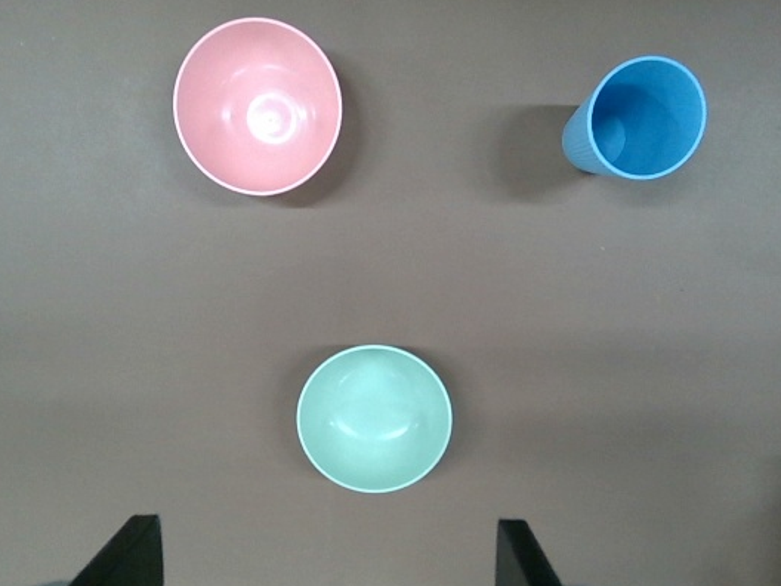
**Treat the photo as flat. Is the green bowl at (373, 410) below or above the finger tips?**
The green bowl at (373, 410) appears above the finger tips in the photo.

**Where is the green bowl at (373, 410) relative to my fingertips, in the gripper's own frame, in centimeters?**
In the end effector's frame, the offset from the fingertips to the green bowl at (373, 410) is 1.6 centimeters to the right, 6.8 centimeters down and 37.9 centimeters forward.

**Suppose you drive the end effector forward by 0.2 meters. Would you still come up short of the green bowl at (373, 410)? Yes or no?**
Yes

